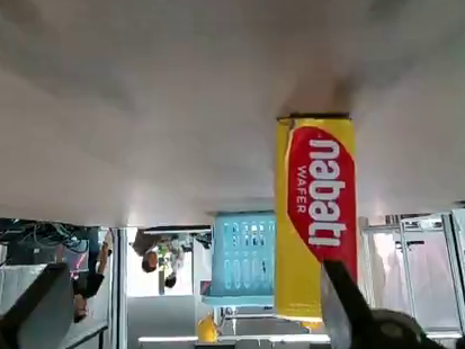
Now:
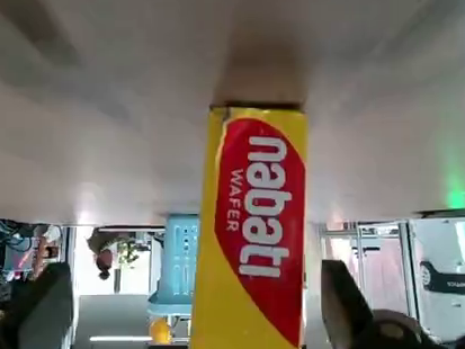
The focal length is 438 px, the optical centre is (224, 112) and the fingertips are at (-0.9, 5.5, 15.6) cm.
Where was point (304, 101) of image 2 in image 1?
[350, 110]
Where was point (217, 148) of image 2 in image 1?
[285, 150]
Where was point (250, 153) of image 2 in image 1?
[311, 153]
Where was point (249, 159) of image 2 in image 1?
[310, 157]
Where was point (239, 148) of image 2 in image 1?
[302, 149]
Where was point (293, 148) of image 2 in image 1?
[344, 147]
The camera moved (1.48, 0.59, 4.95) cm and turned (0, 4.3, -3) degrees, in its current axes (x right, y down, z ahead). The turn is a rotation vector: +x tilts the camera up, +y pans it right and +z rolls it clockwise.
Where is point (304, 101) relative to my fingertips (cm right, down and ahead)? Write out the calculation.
Match in image 1: (350, 110)
Lens distortion: small, but the point shifts too little to triangulate reliably
Depth by eye ≈ 16.1 cm
Right of the camera = (x - centre x) · depth / focal length = (304 - 224) · 16.1 / 438 = 2.9 cm
Down from the camera = (y - centre y) · depth / focal length = (101 - 112) · 16.1 / 438 = -0.4 cm
Offset = (right, down, depth) - fingertips = (2.9, -0.4, 16.1) - (-0.9, 5.5, 15.6) = (3.8, -5.9, 0.5) cm
Between the fingers? no
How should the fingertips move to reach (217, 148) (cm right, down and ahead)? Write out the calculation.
Match in image 1: (285, 150)
Lens distortion: small
Without the rotation = (285, 150) rotated by (0, -4.3, 3) degrees = (250, 152)
Shift in x = 250 - 217 = 33 px
Pixels from centre = 250 - 224 = 26 px
Depth = (focal length · move right - pixels from centre · move ahead) / shift = (438 · 1.48 - 26 · 4.95) / 33 = (648.24 - 128.7) / 33 = 519.54 / 33 = 15.7 cm
Right of the camera = (x - centre x) · depth / focal length = (217 - 224) · 15.7 / 438 = -0.3 cm
Down from the camera = (y - centre y) · depth / focal length = (148 - 112) · 15.7 / 438 = 1.3 cm
Offset = (right, down, depth) - fingertips = (-0.3, 1.3, 15.7) - (-0.9, 5.5, 15.6) = (0.6, -4.2, 0.1) cm
Between the fingers? no
